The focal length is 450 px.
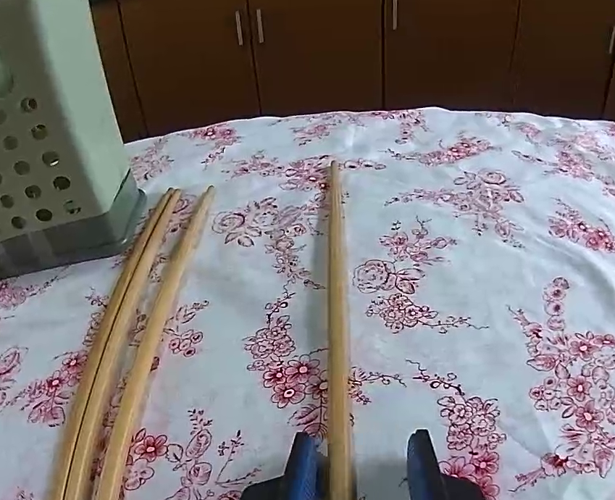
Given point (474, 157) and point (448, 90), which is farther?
point (448, 90)

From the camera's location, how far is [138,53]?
1.20 metres

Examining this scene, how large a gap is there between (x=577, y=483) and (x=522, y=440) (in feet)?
0.07

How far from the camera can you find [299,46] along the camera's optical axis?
4.004 ft

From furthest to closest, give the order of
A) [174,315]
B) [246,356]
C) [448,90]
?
[448,90], [174,315], [246,356]

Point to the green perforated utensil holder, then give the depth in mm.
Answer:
[1,155], 172 mm

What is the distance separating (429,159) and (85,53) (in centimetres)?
19.7

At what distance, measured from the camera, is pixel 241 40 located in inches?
47.32

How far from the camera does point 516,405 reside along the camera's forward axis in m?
0.13

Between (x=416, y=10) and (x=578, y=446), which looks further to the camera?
(x=416, y=10)

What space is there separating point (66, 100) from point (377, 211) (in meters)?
0.15

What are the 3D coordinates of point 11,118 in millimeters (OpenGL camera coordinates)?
(-131, 65, -161)

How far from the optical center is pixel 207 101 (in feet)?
4.31

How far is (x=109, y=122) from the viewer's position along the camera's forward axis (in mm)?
207

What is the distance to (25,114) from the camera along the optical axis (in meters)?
0.16

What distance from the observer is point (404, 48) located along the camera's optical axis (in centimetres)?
122.2

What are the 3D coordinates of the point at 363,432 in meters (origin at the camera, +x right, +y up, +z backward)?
(0.016, -0.055, -0.127)

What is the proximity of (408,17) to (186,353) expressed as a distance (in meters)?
1.28
